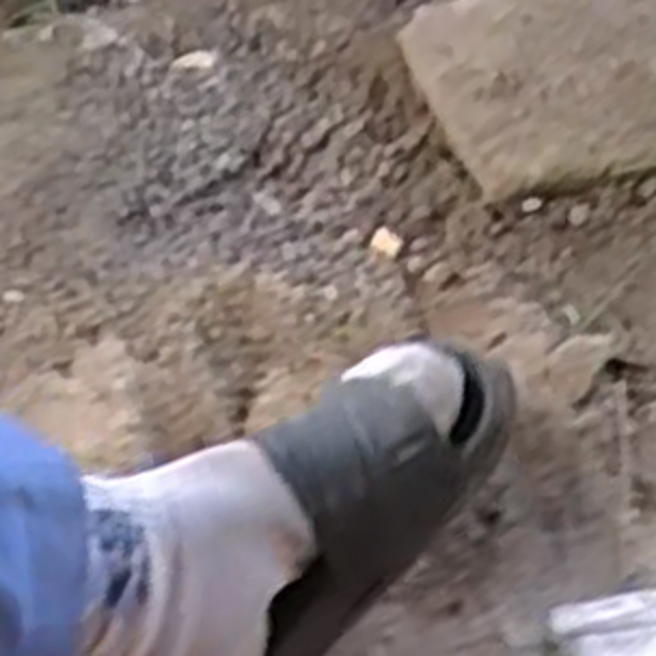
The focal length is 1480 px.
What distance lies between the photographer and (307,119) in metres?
1.104

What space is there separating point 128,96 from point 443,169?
10.32 inches

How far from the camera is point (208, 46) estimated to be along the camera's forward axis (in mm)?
1203

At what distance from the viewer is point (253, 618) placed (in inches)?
27.63

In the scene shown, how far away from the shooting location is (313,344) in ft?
3.039

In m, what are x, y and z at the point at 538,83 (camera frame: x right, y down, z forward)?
(0.145, -0.170, 1.038)

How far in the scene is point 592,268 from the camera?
0.975 m

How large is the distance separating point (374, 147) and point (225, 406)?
262mm

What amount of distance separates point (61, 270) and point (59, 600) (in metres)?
0.342

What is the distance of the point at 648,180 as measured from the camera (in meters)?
1.003

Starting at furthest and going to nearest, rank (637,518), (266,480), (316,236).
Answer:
(316,236) > (637,518) > (266,480)

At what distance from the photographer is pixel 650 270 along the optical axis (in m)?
0.975

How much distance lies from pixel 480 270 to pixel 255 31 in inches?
14.11

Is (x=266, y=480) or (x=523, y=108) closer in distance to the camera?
(x=266, y=480)

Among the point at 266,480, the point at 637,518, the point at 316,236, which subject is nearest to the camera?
the point at 266,480

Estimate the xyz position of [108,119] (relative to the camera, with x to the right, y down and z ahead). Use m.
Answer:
(-0.164, -0.156, 1.092)

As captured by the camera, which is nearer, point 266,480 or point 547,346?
point 266,480

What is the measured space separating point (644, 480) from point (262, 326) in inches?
9.65

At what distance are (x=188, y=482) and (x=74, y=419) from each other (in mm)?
178

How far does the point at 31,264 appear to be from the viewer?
0.946 metres

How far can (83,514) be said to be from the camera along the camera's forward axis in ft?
2.191

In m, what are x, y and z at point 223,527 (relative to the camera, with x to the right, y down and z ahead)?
(-0.050, 0.095, 0.707)
